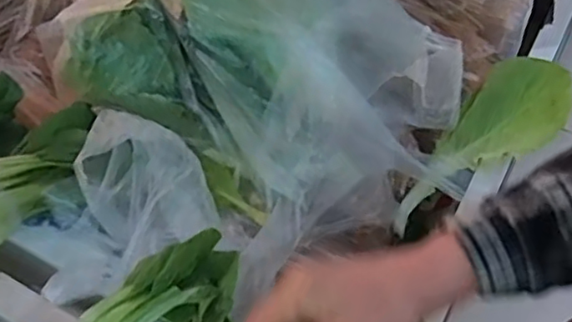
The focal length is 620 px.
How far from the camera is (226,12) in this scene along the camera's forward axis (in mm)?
619

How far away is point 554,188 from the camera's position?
364 mm

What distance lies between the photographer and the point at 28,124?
69.9cm

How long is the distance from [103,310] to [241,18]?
299 millimetres

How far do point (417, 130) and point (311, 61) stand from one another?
0.525ft

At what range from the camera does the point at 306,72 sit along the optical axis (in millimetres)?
633

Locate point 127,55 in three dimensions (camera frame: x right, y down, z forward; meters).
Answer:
(-0.162, -0.109, 0.637)

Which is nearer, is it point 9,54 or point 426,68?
point 426,68

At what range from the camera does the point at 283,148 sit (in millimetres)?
607

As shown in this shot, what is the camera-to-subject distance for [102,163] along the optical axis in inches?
23.36

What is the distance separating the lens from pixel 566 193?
0.36 m

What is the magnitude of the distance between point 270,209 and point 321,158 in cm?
7.1

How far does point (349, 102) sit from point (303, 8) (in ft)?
0.35

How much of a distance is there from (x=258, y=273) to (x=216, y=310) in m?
0.05

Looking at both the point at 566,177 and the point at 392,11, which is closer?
the point at 566,177

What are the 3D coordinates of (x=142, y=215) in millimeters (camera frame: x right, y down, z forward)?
(-130, 49, 579)

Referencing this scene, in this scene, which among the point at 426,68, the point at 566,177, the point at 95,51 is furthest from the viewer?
the point at 95,51

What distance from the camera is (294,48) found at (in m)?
0.63

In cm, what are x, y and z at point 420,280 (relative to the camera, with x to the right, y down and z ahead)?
(7.7, 6.8, 35.4)

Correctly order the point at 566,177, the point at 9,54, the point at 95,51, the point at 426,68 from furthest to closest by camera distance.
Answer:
the point at 9,54, the point at 95,51, the point at 426,68, the point at 566,177

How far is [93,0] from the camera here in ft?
2.17

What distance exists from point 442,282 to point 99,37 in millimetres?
446
